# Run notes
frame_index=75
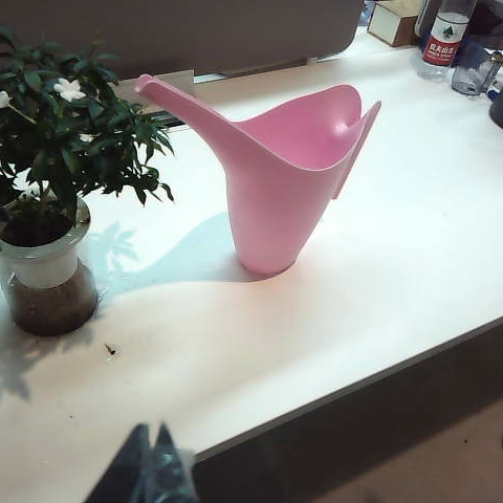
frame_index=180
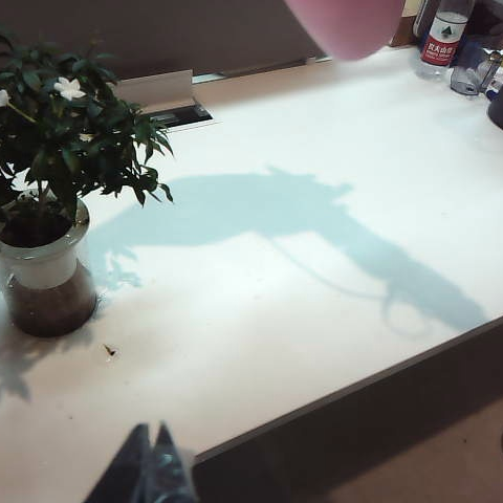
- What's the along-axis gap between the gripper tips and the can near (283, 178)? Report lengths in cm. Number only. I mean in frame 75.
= 40.2
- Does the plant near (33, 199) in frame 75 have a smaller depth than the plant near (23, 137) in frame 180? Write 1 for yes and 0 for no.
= 0
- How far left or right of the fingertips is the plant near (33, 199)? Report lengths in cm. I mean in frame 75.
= 16.5 to the left
